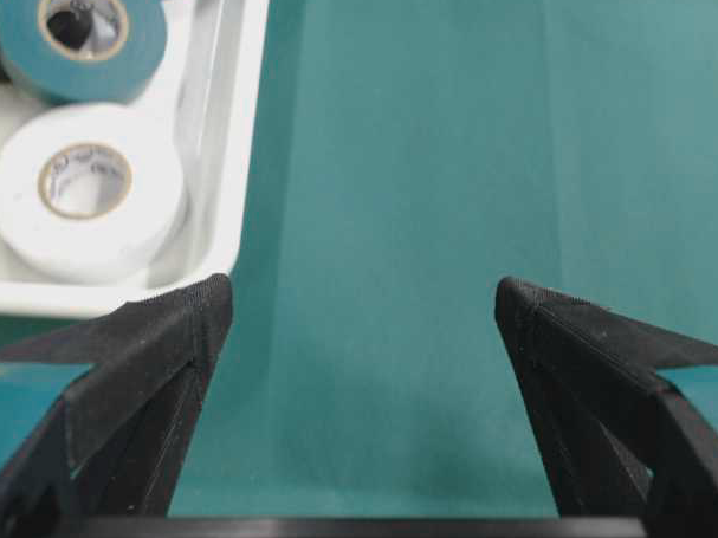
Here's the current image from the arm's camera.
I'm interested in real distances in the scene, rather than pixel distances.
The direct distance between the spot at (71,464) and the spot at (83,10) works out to 11.4 inches.
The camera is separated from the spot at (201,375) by 5.8 inches.
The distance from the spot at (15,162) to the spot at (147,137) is 2.1 inches.
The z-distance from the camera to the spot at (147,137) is 12.2 inches.
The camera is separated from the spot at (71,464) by 3.7 inches.
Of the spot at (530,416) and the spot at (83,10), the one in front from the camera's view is the spot at (530,416).
